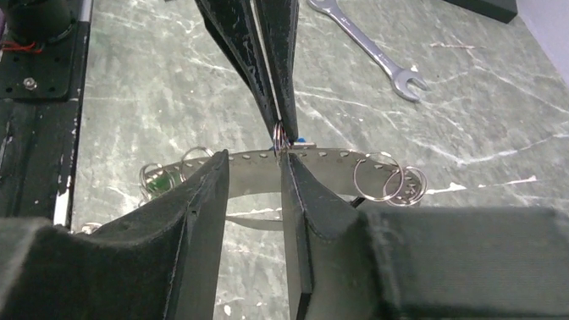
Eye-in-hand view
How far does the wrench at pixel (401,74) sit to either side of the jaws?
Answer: right by 188 millimetres
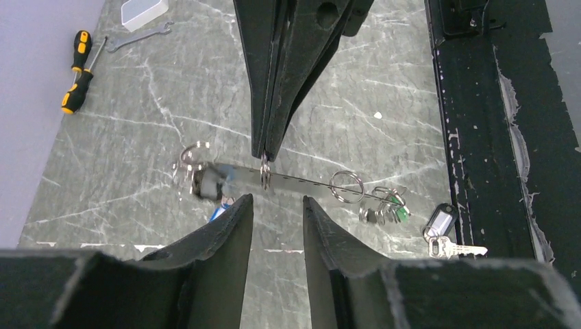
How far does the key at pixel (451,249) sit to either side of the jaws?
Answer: right by 173 millimetres
